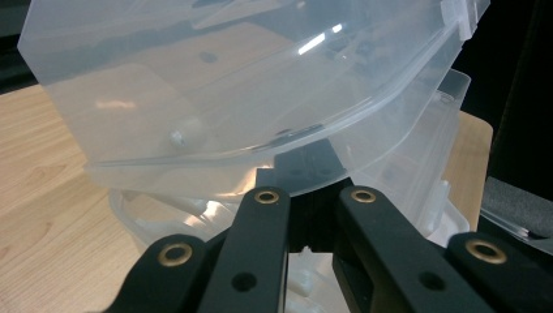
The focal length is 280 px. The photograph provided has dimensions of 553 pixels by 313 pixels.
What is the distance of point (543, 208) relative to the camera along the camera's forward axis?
1247mm

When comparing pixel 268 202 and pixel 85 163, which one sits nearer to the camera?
pixel 268 202

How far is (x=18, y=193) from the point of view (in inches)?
11.14

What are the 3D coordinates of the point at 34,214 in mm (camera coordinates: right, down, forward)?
(-232, 56, 270)

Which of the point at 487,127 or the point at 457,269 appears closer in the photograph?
the point at 457,269

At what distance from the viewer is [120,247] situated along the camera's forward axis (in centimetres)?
25.9

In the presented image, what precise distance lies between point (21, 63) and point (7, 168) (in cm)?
178.6

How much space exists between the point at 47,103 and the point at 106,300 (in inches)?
12.02

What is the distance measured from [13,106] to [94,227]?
245 millimetres

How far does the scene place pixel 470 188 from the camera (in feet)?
1.259

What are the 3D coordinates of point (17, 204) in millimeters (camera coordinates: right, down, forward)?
(-253, 46, 274)

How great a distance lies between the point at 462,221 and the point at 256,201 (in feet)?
0.809

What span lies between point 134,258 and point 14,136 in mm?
234

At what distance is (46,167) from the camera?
0.310 meters

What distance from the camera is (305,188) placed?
88 mm

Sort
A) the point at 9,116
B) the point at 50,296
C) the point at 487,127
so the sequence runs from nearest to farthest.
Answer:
1. the point at 50,296
2. the point at 9,116
3. the point at 487,127

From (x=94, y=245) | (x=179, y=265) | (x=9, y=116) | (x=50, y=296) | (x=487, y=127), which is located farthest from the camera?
(x=487, y=127)

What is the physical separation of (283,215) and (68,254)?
26.6cm

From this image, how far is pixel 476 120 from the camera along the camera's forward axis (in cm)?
52.1

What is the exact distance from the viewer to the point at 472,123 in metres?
0.511

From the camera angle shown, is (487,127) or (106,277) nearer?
(106,277)

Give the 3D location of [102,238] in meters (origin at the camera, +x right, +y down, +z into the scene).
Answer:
(-0.163, 0.076, 0.263)

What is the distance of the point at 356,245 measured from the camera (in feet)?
0.218
